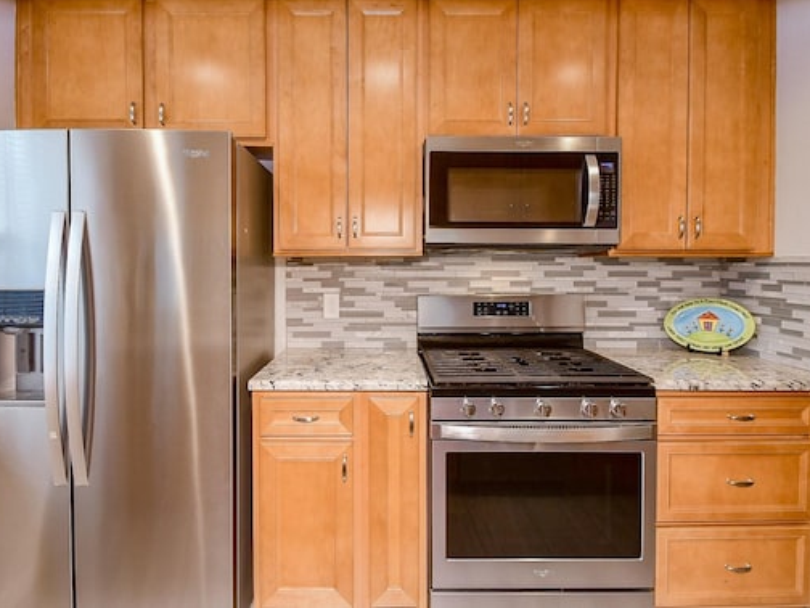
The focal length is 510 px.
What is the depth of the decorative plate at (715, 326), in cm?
228.3
